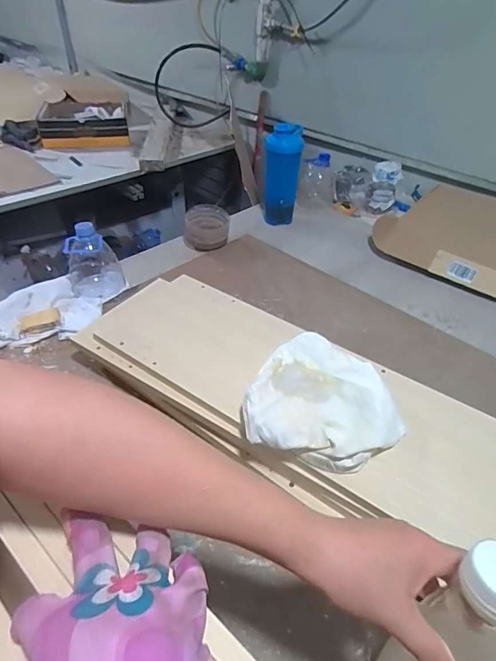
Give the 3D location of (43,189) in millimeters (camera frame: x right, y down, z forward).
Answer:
(-625, -431, 1252)

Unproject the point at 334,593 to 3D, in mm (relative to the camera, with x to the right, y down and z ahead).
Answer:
(54, 164, 255)

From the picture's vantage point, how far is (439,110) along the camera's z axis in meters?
1.21

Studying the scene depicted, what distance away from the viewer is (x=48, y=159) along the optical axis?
1.50 m

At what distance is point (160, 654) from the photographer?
7.77 inches

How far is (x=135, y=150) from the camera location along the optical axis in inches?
60.43

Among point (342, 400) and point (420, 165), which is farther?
point (420, 165)

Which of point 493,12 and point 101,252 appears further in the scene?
point 493,12

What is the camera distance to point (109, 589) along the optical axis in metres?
0.22

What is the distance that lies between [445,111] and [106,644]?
1.43 meters

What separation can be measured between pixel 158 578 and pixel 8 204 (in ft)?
4.23

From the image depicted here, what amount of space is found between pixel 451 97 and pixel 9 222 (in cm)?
162.0

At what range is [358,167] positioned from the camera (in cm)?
128.5

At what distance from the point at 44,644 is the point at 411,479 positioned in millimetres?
375

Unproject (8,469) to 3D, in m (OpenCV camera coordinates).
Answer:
(-0.125, 0.073, 0.213)

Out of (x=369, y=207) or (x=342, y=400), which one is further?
(x=369, y=207)

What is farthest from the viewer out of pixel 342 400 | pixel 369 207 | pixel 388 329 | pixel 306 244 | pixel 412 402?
pixel 369 207

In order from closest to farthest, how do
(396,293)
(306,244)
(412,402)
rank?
(412,402)
(396,293)
(306,244)

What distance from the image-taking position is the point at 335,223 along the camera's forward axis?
3.536 feet

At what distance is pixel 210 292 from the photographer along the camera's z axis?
2.255 feet

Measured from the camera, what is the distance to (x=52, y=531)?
27.0 centimetres

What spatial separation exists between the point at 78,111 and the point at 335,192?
1019 mm

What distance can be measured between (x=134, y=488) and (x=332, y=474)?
10.75 inches
